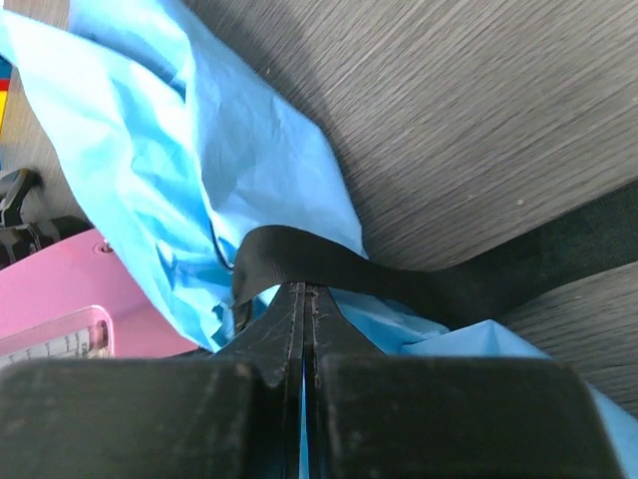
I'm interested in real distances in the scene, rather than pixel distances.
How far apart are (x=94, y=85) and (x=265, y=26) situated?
0.284ft

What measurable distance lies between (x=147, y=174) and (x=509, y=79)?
0.147 meters

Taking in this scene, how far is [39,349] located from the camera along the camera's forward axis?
0.837 feet

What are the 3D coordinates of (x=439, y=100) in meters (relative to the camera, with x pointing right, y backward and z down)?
(0.047, -0.168, -0.054)

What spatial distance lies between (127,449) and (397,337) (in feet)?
0.437

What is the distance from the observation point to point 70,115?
207mm

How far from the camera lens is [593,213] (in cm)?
14.5

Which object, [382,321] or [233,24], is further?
[233,24]

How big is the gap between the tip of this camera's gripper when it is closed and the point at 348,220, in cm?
4.6

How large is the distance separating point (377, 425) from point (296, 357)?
0.052 meters

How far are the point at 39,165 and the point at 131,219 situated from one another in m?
0.341

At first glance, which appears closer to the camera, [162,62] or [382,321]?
[382,321]

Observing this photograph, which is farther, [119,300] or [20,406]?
[119,300]

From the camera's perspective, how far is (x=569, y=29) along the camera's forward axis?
13.6cm

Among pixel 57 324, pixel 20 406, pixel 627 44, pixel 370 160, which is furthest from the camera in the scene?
pixel 57 324

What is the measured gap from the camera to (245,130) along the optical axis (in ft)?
0.602

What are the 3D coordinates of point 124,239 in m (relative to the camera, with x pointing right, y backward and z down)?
(-0.089, -0.195, 0.000)

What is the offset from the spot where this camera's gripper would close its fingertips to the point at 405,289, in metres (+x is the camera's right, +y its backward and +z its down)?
(0.040, -0.027, 0.003)

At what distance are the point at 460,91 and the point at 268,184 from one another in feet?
0.273

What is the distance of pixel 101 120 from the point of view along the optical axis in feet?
0.655

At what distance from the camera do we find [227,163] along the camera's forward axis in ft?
0.575

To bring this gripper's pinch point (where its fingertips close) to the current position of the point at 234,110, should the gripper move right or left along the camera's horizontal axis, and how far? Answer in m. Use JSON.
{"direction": "left", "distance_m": 0.031}

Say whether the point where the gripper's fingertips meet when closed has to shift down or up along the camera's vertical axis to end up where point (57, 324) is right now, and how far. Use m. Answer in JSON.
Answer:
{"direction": "down", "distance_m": 0.034}

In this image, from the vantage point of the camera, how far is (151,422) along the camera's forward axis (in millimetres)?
31

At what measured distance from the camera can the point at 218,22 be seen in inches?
9.15

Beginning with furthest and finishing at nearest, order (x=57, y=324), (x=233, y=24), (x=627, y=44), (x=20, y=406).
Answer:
(x=57, y=324), (x=233, y=24), (x=627, y=44), (x=20, y=406)

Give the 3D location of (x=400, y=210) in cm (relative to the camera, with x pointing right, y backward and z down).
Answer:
(3.6, -19.2, -1.3)
